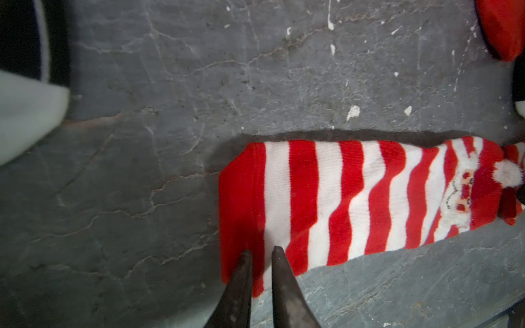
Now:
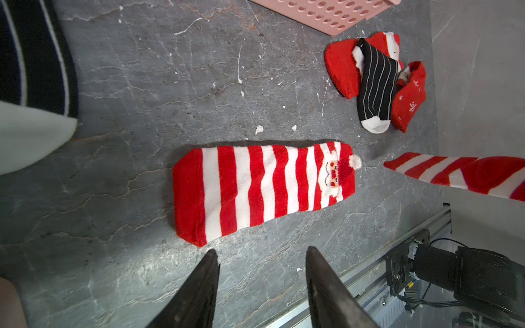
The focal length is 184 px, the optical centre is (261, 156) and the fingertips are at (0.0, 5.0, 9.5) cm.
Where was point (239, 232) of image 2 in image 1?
[309, 272]
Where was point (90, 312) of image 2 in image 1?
out of view
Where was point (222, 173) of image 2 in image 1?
[295, 187]
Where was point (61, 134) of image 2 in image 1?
[44, 114]
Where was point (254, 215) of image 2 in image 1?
[334, 250]
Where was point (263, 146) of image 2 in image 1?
[364, 143]
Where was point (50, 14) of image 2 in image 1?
out of view
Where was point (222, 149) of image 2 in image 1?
[297, 145]
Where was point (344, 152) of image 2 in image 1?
[487, 155]
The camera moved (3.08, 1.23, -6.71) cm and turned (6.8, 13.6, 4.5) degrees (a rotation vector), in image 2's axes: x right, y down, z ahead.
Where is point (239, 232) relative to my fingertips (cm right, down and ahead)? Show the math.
In image 1: (309, 272)
Lens distortion: small
With the camera's turn undone = (309, 272) rotated by (-6.8, -13.6, -4.5) degrees = (276, 297)
Parallax in y = 297 - 232 = 65 px
Pixels from centre = 297 - 156 = 141 px
Depth = (focal length * move down - pixels from centre * move ahead) / parallax = (184 * 1.23 - 141 * (-6.71)) / 65 = (226.32 - (-946.11)) / 65 = 1172.43 / 65 = 18.0 cm
Right of the camera ~ -2.2 cm
Down from the camera ~ 7.0 cm
Offset = (right, down, depth) - fingertips = (-2.2, 7.0, 18.0) - (0.0, 5.0, 9.5) = (-2.2, 2.0, 8.5) cm
Between the fingers? no
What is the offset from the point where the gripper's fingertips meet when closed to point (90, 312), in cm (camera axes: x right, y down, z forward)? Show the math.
In image 1: out of view, so can't triangulate
Estimated depth ~ 12.3 cm
Right of the camera ~ -11.5 cm
Down from the camera ~ 9.8 cm
Offset = (right, down, depth) - fingertips = (-11.5, 9.8, 12.3) - (0.0, 5.0, 9.5) = (-11.5, 4.8, 2.8) cm
Between the fingers? no
